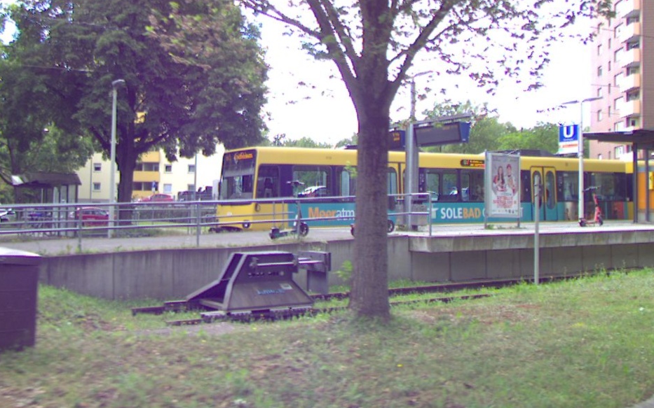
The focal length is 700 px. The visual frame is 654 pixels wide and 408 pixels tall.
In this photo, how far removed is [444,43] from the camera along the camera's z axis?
7.48 meters

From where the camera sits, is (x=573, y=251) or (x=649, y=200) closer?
(x=573, y=251)

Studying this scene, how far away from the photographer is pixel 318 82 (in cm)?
762

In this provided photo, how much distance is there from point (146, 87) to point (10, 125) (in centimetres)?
864

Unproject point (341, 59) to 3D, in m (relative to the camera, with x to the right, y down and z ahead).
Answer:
(0.12, -1.32, 6.72)

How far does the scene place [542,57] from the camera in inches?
318

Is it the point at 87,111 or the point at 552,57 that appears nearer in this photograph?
the point at 552,57

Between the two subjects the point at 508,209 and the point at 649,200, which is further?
the point at 649,200

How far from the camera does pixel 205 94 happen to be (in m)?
26.9

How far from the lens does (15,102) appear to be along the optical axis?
1037 inches

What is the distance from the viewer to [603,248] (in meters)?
20.5

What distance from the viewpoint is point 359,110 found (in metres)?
6.81

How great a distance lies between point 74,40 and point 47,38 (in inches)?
60.6

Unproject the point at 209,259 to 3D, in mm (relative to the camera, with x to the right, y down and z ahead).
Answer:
(-2318, 1043, 13494)

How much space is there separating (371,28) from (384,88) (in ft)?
2.84

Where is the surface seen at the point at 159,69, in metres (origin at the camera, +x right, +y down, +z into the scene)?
(-6.67, -5.16, 26.96)

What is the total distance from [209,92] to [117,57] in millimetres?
3848

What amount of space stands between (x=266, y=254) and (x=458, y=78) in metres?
4.87

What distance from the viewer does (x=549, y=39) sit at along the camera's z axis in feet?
23.2

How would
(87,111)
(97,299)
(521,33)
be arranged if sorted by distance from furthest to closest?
(87,111) > (97,299) > (521,33)

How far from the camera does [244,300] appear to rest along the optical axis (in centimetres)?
1084

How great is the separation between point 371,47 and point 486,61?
7.30 ft

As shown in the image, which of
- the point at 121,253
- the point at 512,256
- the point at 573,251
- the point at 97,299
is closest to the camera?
the point at 97,299
